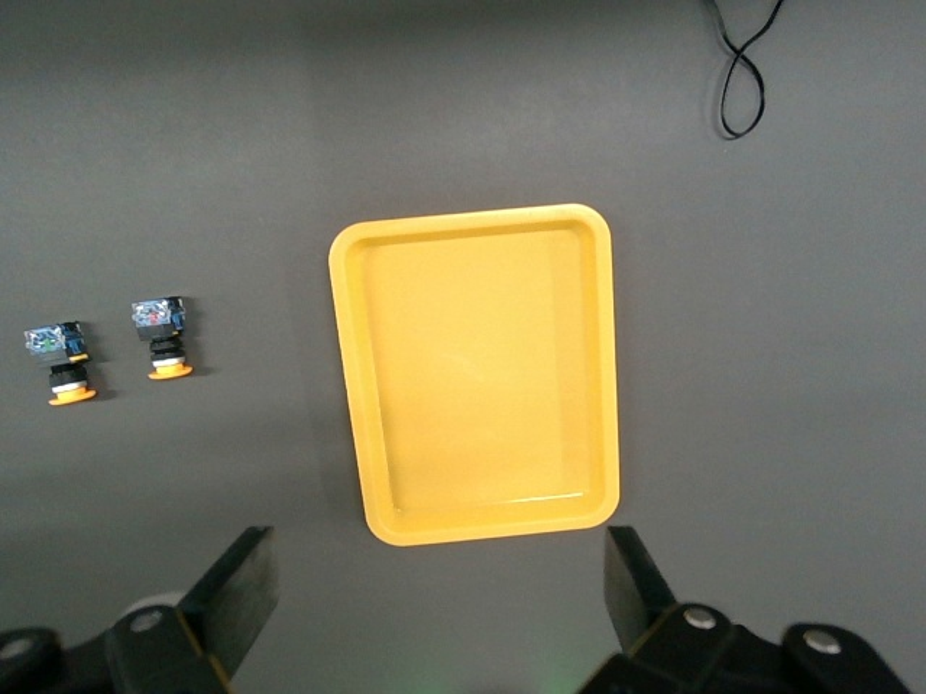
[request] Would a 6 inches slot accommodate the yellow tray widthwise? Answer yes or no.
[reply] No.
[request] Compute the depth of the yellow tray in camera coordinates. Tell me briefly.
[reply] The camera is separated from the yellow tray by 22.3 inches.
